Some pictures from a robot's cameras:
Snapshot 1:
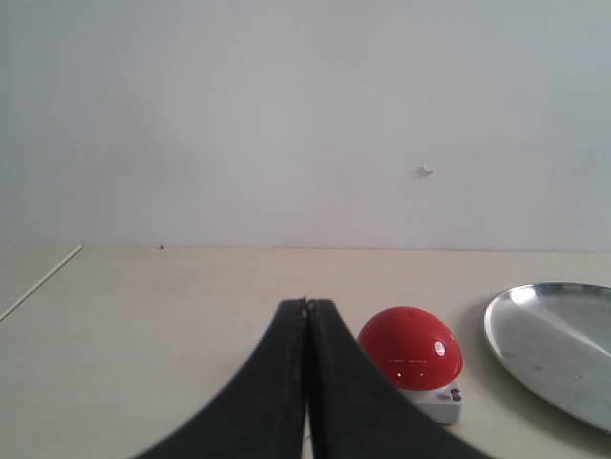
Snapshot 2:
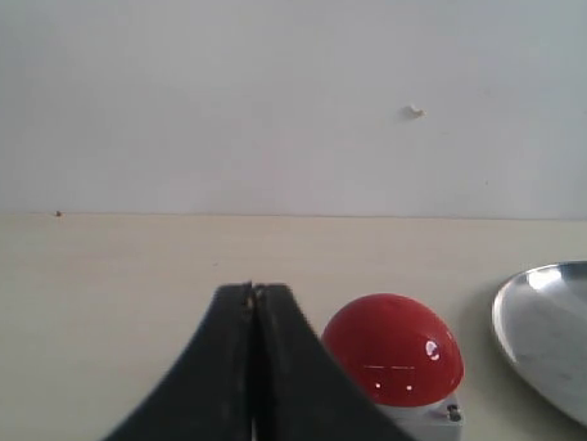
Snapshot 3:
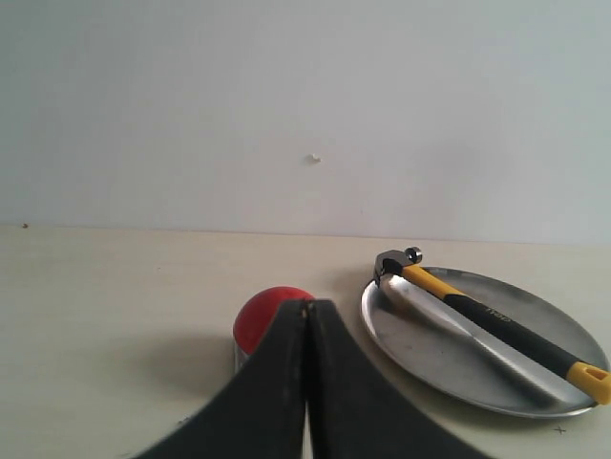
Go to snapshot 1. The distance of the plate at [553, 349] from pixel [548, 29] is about 380 mm.
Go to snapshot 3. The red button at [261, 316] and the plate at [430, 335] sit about 209 mm from each other.
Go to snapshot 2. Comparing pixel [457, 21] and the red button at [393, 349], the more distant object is pixel [457, 21].
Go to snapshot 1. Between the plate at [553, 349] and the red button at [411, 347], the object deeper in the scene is the plate.
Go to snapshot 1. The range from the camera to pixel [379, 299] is 584 mm.
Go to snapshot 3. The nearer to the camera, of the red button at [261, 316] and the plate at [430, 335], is the red button.
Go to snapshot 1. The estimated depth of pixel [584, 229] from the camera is 693 mm.
